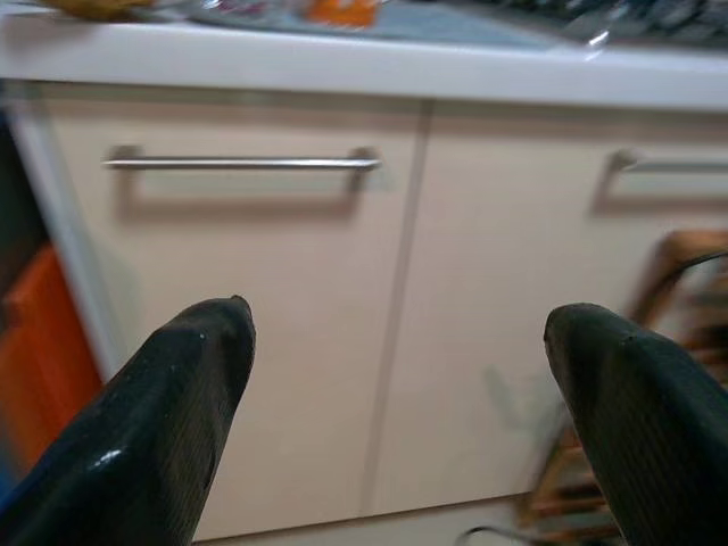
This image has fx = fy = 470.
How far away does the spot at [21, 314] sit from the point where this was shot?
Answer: roughly 39.2 cm
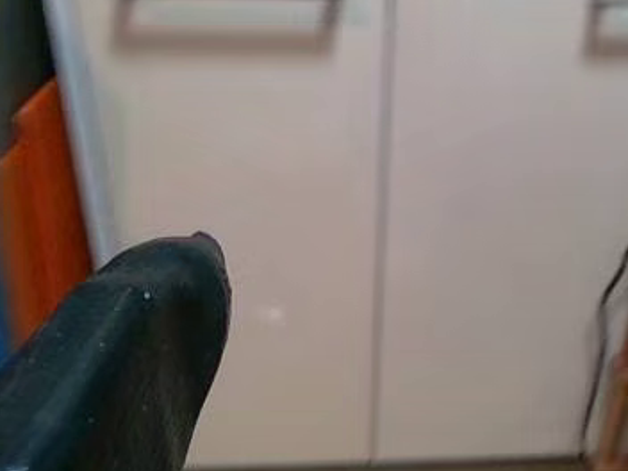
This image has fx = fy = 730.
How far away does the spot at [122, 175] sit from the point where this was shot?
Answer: roughly 72.8 cm
